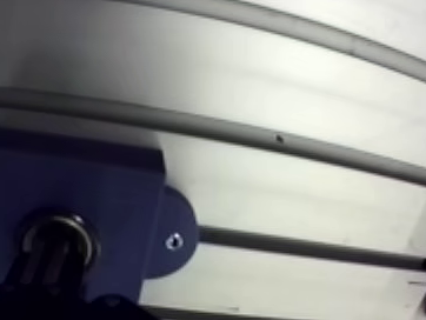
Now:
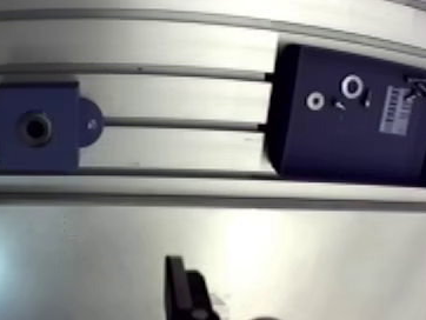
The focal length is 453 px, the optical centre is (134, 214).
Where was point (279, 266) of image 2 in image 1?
out of view
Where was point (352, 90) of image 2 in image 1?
out of view
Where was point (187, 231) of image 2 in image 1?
out of view
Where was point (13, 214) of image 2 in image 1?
out of view
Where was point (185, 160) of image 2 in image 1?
[312, 308]
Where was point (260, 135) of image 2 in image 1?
out of view
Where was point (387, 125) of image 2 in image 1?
out of view
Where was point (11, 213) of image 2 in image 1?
out of view
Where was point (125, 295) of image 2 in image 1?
out of view
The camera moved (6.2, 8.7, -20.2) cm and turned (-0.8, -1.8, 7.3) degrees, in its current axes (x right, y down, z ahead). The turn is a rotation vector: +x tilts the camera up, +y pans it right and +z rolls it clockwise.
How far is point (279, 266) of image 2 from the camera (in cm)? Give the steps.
Match in image 1: out of view, so can't triangulate
Depth ~ 47.9 cm
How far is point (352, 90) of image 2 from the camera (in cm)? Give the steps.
Match in image 1: out of view, so can't triangulate
Depth ~ 39.0 cm
